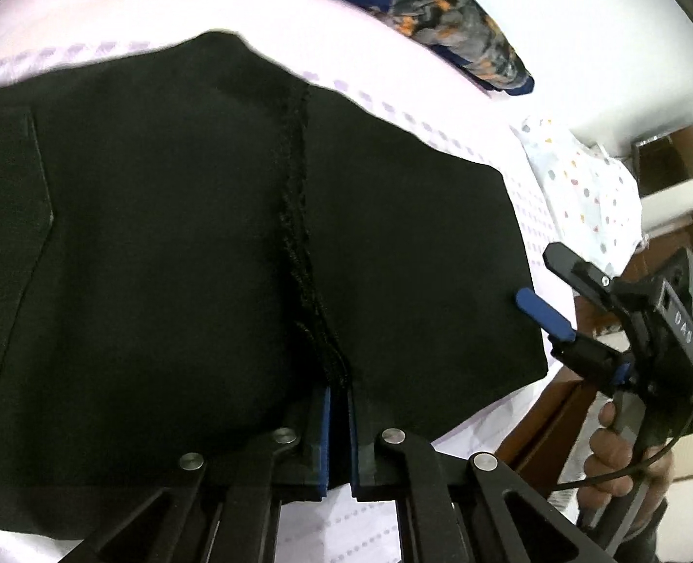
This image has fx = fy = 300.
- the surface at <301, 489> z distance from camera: 2.4 inches
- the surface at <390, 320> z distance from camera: 6.0 inches
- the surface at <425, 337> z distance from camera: 6.5 inches
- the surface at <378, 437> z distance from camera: 3.1 inches
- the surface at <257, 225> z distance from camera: 4.9 inches
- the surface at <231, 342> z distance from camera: 4.2 inches
